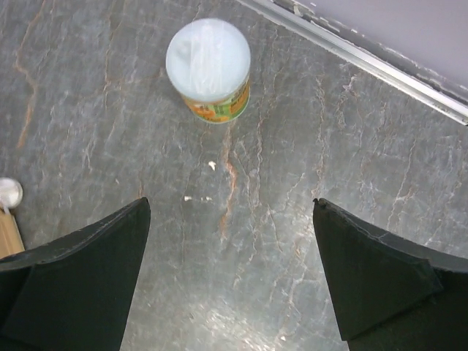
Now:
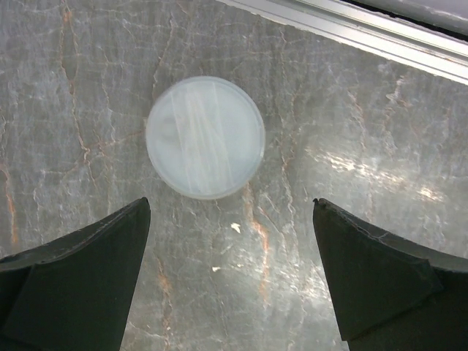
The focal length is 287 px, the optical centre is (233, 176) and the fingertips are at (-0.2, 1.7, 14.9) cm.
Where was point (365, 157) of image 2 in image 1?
[322, 127]
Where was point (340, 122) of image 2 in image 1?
[307, 98]
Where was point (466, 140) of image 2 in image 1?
[396, 128]
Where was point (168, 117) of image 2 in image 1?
[186, 39]
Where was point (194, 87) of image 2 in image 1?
[209, 23]
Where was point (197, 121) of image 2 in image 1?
[205, 46]
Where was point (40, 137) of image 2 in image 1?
[73, 66]
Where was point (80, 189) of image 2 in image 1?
[92, 111]
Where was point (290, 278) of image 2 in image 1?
[248, 216]
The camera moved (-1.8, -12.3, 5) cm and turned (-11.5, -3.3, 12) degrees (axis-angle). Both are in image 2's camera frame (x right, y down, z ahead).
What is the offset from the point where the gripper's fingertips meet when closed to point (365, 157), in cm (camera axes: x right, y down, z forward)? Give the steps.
In image 1: (322, 127)
Lens distortion: small
Without the rotation = (322, 127) rotated by (11.5, 3.3, -12) degrees = (327, 42)
Shift in y = 42 - 157 = -115 px
Pixels from centre = 42 - 176 = -134 px
Depth = (focal length · move down - pixels from centre · move ahead) / shift = (287 · (-12.3) - (-134) · 5) / (-115) = (-3530.1 - (-670)) / (-115) = -2860.1 / (-115) = 24.9 cm
Right of the camera ≈ 11.6 cm
Down from the camera ≈ -1.6 cm
Offset = (right, down, depth) - fingertips = (11.6, -1.6, 24.9) - (-0.2, 1.7, 14.9) = (11.8, -3.3, 10.0) cm
Between the fingers? no
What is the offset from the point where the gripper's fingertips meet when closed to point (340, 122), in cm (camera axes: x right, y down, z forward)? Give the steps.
In image 1: (307, 98)
Lens distortion: small
Without the rotation = (307, 98) rotated by (11.5, 3.3, -12) degrees = (306, 13)
Shift in y = 13 - 122 = -109 px
Pixels from centre = 13 - 176 = -163 px
Depth = (focal length · move down - pixels from centre · move ahead) / shift = (287 · (-12.3) - (-163) · 5) / (-109) = (-3530.1 - (-815)) / (-109) = -2715.1 / (-109) = 24.9 cm
Right of the camera = (x - centre x) · depth / focal length = (340 - 233) · 24.9 / 287 = 9.3 cm
Down from the camera = (y - centre y) · depth / focal length = (122 - 176) · 24.9 / 287 = -4.7 cm
Offset = (right, down, depth) - fingertips = (9.3, -4.7, 24.9) - (-0.2, 1.7, 14.9) = (9.5, -6.4, 10.0) cm
Between the fingers? no
